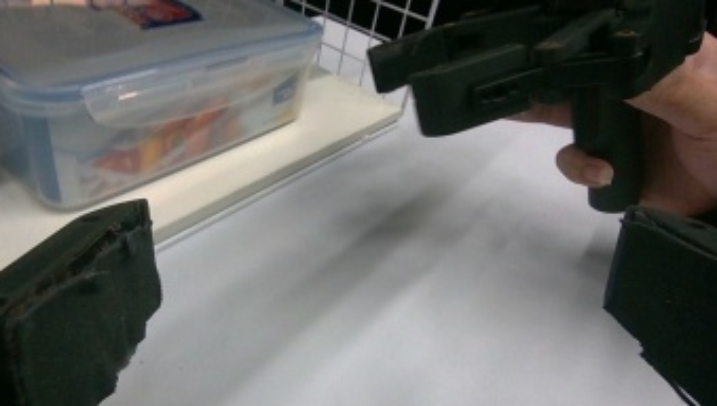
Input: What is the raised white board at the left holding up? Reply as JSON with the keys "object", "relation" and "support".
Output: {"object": "clear plastic container", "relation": "on", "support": "white board"}
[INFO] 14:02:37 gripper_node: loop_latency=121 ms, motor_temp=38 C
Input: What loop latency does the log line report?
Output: 121 ms
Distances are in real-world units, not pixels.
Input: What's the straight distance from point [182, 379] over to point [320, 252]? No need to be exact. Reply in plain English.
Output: It comes to 100 millimetres.
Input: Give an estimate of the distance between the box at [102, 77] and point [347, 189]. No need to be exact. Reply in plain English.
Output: Roughly 163 millimetres.
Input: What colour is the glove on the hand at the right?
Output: There's no glove; the hand is bare.
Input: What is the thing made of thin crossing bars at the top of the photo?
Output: It is a white wire grid panel.
